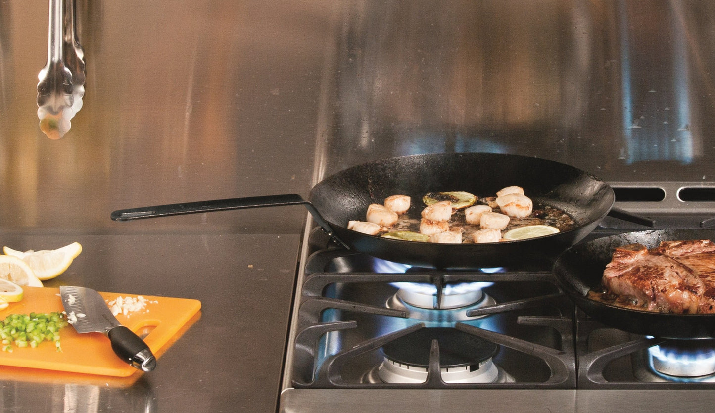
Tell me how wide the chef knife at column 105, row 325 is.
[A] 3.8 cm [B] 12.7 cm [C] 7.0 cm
A
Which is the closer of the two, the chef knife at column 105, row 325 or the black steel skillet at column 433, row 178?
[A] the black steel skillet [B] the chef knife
B
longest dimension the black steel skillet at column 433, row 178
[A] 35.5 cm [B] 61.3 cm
B
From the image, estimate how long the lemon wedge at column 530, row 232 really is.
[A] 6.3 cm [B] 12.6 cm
A
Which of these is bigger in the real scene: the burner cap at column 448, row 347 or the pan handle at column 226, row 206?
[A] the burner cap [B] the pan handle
B
